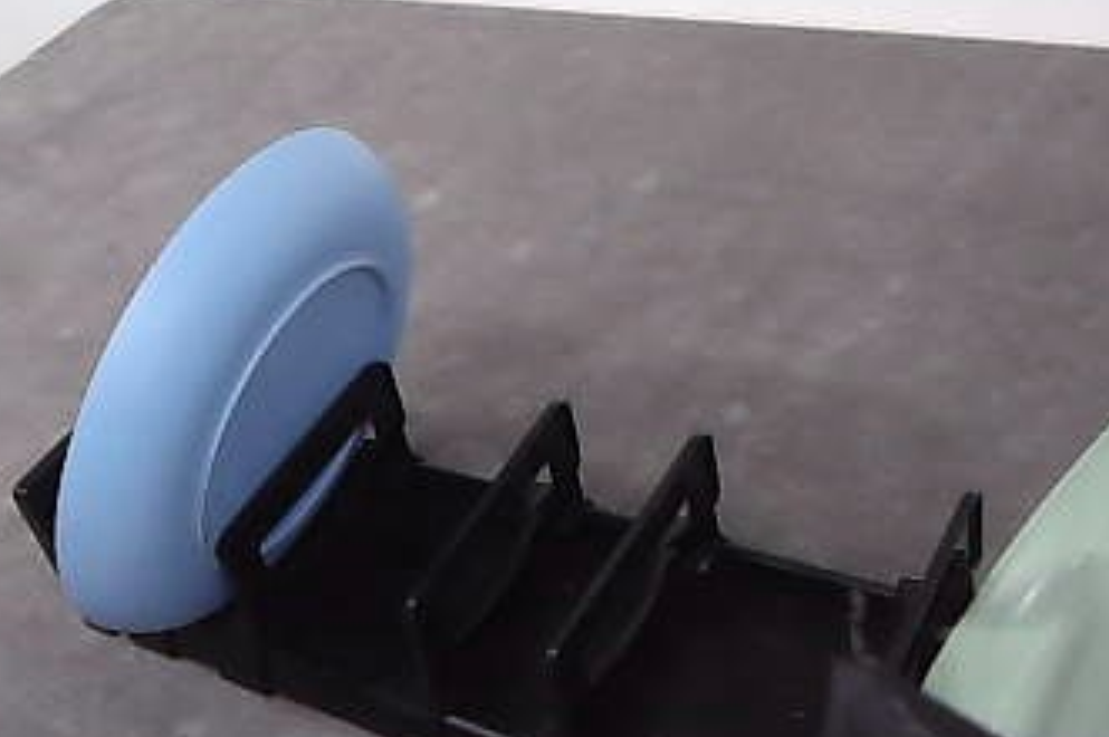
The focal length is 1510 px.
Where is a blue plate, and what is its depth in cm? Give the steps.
Location: (273, 296)
Edge pixels: (73, 603), (377, 158)
Span in pixels = √((377 - 73)² + (603 - 158)²) = 539 px
Physical span ≈ 18.5 cm
Distance = focal length · physical span / span in pixels = 1510 · 18.5 / 539 = 51.8 cm
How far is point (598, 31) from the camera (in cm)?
89.3
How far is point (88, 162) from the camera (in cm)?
95.1
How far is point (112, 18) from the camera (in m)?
1.120
